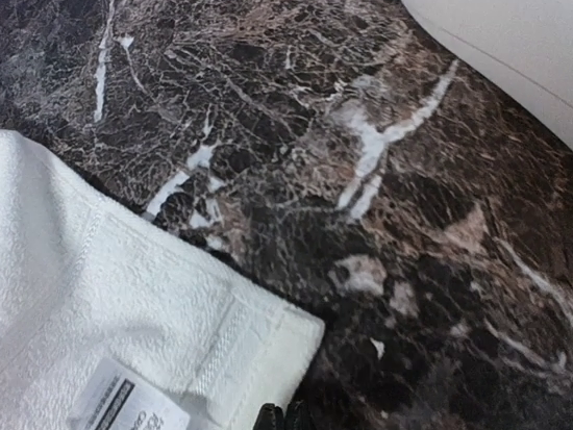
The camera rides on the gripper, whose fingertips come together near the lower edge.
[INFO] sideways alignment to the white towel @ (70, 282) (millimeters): 80 to the left
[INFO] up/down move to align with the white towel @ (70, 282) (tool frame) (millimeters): 21 up
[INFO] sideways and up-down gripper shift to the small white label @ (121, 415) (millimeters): 52 to the left, then 7 down
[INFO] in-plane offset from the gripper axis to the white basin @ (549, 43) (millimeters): 58 to the right, then 102 up
